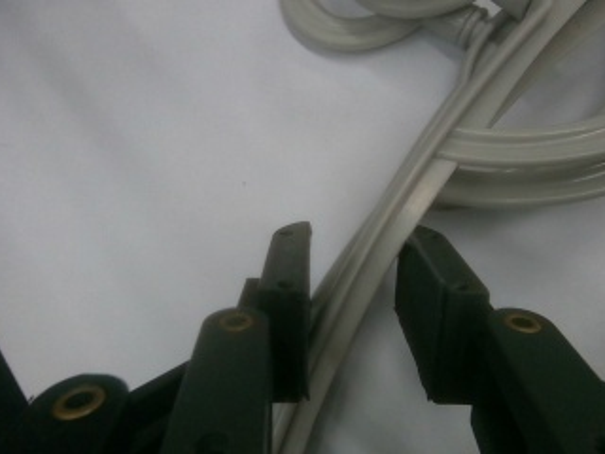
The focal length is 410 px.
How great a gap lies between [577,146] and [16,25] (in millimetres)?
231

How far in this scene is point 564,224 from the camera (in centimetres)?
11.8

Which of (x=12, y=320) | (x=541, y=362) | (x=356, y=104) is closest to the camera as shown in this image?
(x=541, y=362)

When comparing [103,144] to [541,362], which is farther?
[103,144]

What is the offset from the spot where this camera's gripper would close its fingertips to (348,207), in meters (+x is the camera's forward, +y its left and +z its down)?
(0.025, -0.003, -0.015)

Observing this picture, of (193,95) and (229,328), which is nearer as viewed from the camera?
(229,328)

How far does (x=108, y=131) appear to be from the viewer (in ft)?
0.554

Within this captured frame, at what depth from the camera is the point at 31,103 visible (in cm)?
18.2

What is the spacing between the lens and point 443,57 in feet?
0.448

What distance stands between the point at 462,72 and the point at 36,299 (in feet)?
0.567

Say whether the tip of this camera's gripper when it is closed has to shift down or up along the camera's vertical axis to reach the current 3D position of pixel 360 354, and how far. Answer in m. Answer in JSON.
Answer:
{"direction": "down", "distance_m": 0.032}

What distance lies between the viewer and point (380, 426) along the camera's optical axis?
123mm

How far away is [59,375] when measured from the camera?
157 mm

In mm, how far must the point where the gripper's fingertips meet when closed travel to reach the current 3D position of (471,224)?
36

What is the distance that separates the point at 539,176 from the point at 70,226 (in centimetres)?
16.5

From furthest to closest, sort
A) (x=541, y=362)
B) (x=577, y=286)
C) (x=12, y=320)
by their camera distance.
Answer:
(x=12, y=320), (x=577, y=286), (x=541, y=362)

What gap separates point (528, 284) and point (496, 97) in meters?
0.064

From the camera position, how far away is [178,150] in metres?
0.159

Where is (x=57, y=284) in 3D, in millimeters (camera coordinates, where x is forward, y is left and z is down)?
(164, 96, 23)

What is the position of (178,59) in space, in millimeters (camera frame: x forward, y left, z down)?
(165, 49, -67)

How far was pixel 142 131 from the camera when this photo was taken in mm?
164

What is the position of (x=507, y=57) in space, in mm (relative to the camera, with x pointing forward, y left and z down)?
(80, -41, -34)

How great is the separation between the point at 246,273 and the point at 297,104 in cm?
6.3

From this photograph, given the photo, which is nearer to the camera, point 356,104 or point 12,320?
point 356,104

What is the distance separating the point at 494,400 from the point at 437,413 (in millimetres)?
63

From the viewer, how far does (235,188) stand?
14.9 centimetres

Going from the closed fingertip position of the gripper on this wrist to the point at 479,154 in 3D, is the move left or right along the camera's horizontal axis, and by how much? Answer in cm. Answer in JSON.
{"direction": "right", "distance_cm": 2.1}
